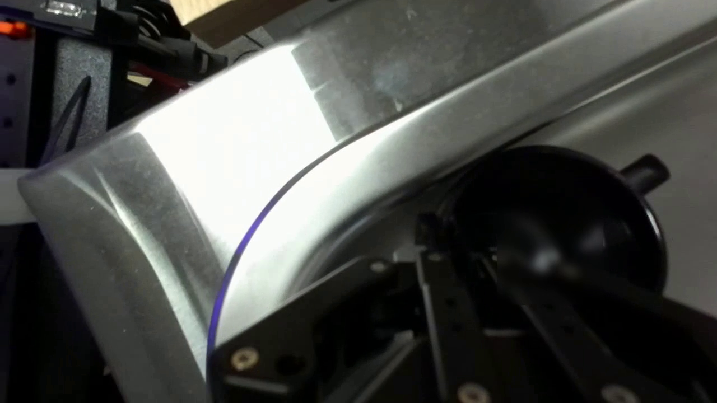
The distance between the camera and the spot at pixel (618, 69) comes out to 0.15 metres.
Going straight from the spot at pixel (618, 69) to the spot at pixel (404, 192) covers 0.09 metres.
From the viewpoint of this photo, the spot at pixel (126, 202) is 0.17 metres away.
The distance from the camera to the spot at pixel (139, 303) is 0.17 metres.
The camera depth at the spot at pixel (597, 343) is 0.08 metres.
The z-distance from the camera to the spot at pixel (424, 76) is 0.16 metres.
